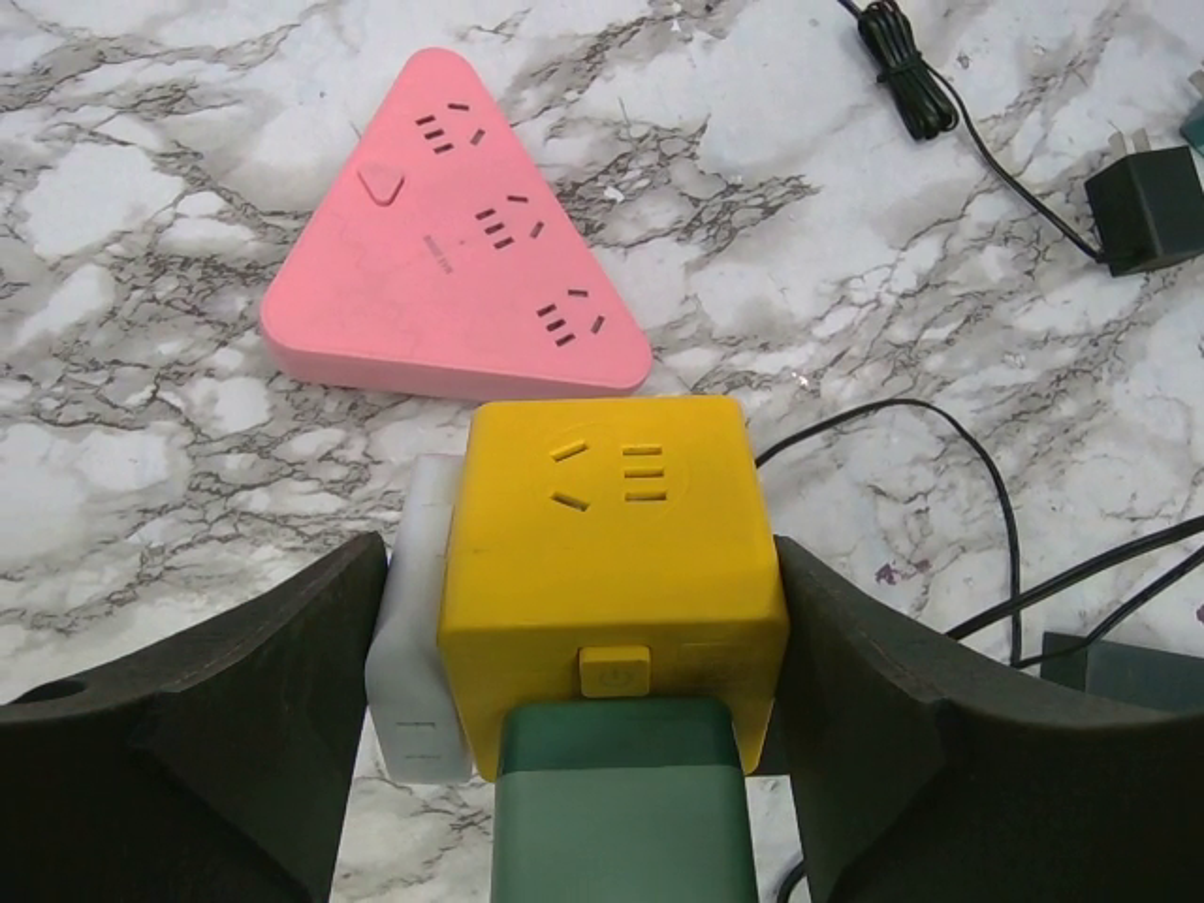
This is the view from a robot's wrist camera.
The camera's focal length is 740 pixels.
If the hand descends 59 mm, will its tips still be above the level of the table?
Yes
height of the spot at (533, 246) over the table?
33 mm
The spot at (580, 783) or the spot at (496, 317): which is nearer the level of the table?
The spot at (496, 317)
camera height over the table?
291 mm
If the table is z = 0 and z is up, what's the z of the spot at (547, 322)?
35 mm
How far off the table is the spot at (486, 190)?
33 mm
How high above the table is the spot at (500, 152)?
31 mm
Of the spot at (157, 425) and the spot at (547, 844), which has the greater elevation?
The spot at (547, 844)
